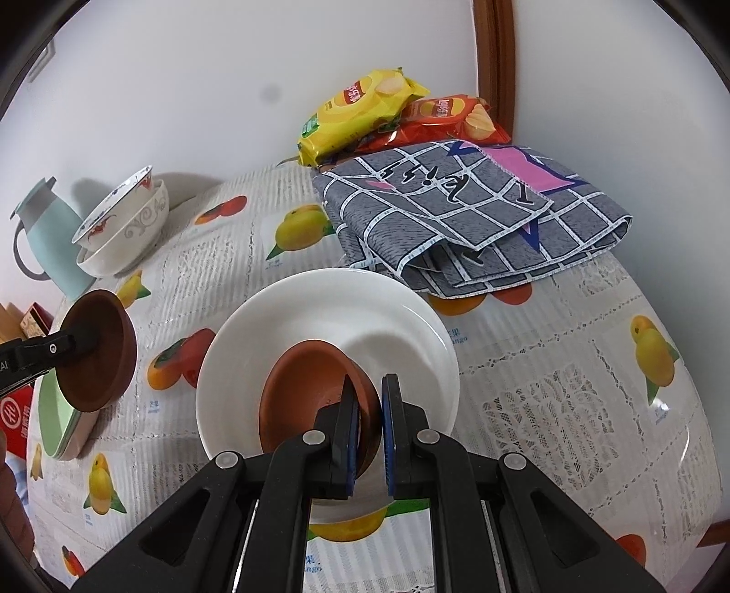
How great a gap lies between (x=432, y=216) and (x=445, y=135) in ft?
0.576

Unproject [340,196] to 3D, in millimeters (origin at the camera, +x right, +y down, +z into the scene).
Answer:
(-23, -89, 206)

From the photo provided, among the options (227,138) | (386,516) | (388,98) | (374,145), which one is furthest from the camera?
(227,138)

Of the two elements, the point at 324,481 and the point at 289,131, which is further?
the point at 289,131

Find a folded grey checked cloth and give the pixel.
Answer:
(456, 219)

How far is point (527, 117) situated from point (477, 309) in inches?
17.37

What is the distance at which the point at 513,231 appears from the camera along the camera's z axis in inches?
7.84

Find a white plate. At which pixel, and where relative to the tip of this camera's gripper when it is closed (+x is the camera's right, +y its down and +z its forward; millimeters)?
(328, 310), offset (-24, -37, 24)

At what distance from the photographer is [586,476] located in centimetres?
10.6

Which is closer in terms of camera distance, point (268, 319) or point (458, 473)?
point (458, 473)

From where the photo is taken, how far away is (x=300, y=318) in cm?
15.4

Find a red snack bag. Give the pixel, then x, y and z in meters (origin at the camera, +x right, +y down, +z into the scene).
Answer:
(437,123), at (0.083, -0.231, 0.284)

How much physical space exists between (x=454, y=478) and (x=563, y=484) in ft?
0.379

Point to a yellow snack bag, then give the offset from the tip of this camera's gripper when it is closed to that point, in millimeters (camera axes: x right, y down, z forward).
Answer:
[360,110], offset (-13, -278, 146)

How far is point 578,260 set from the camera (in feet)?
0.620

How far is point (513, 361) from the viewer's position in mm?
161

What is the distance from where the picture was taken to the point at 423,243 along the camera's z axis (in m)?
0.146

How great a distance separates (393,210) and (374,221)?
0.049ft

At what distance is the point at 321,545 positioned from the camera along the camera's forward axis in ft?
0.371

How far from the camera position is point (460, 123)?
0.895ft

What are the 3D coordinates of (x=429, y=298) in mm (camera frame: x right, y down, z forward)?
(42, -9, 198)

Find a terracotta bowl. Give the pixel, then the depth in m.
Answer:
(305, 388), 0.124 m
